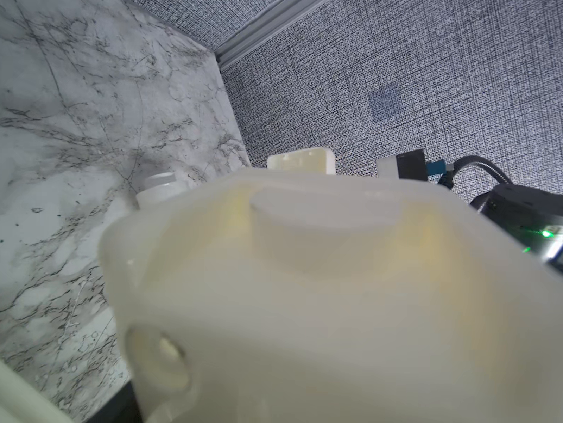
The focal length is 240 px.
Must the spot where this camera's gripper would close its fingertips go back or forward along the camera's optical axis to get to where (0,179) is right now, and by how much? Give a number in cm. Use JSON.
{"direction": "forward", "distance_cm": 10.6}

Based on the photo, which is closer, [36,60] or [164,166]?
[36,60]

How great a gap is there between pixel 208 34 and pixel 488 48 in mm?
580

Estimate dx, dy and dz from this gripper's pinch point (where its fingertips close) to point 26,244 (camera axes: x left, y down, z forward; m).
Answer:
(0.225, -0.025, 0.111)

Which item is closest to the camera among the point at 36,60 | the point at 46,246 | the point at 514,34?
the point at 46,246

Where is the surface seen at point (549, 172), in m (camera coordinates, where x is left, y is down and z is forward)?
(-0.533, -0.073, 0.474)

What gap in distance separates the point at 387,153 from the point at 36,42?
1.986 feet

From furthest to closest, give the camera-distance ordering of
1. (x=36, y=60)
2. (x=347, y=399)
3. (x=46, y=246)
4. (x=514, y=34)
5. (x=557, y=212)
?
1. (x=514, y=34)
2. (x=36, y=60)
3. (x=46, y=246)
4. (x=557, y=212)
5. (x=347, y=399)

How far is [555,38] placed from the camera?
0.429 metres

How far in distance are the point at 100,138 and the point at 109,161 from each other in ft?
0.087

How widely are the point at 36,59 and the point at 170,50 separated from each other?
236 millimetres

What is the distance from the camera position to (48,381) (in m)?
0.197

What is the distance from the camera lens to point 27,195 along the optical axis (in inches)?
8.42

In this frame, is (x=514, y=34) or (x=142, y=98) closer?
(x=142, y=98)

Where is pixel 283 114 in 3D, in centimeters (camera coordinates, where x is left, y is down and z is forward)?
(-0.6, -23.8, 62.5)

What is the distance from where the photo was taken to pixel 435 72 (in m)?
0.498

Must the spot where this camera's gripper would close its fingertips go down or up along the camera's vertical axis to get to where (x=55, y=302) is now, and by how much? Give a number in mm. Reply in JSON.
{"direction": "down", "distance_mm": 27}

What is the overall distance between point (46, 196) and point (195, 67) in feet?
1.245

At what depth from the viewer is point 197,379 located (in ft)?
0.205

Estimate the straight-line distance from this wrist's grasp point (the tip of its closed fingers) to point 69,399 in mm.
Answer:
245

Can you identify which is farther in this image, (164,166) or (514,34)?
(514,34)

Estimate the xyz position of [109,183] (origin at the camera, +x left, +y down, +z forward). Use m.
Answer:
(0.207, -0.031, 0.282)

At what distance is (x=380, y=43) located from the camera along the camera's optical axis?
52.0 cm

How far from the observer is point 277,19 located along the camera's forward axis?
0.566 m

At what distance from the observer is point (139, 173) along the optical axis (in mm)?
322

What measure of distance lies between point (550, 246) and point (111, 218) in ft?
1.353

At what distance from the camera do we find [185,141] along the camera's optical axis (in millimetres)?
417
